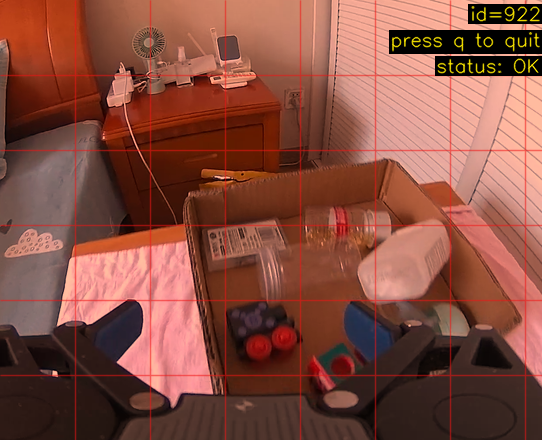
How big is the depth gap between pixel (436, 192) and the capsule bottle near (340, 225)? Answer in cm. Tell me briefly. Around 13.6 cm deeper.
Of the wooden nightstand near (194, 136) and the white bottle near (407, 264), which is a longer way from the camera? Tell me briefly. The wooden nightstand, by depth.
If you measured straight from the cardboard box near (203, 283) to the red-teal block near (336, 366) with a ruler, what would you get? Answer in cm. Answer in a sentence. They're about 12.9 cm apart.
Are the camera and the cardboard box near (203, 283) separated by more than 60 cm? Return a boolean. false
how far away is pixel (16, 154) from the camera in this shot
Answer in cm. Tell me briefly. Approximately 71.4 cm.
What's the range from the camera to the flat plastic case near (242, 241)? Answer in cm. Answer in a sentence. Its depth is about 35.0 cm.
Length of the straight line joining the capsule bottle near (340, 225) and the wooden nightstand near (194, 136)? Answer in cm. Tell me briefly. Close to 61.9 cm.
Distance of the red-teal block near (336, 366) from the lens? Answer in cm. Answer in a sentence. It's about 21.3 cm away.
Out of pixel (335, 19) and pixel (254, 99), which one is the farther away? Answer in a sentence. That's pixel (335, 19).
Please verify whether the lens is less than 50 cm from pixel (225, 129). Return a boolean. false
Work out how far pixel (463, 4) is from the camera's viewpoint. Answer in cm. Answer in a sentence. The depth is 50.2 cm.
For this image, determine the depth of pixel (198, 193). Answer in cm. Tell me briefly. About 33.4 cm.
